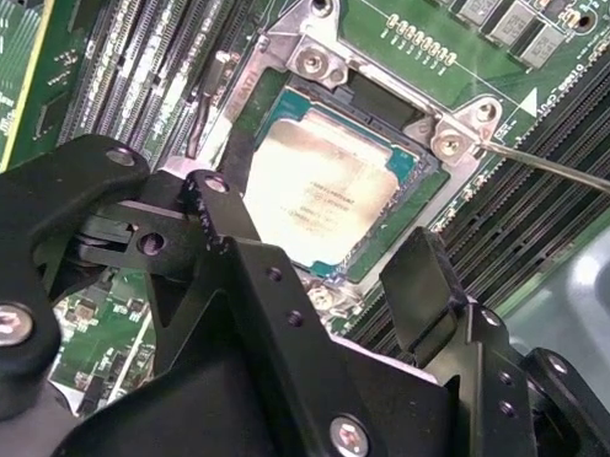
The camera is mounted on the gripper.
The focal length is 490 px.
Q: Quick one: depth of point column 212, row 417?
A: 6.5 centimetres
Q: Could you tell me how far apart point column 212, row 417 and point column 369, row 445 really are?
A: 2.1 centimetres
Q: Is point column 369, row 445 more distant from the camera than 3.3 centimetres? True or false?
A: True
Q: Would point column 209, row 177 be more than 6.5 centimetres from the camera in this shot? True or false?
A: True
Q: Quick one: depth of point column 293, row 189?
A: 14.9 centimetres
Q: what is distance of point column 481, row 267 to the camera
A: 17.3 centimetres
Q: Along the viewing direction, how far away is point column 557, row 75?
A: 13.7 centimetres
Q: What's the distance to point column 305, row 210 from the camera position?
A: 15.3 centimetres
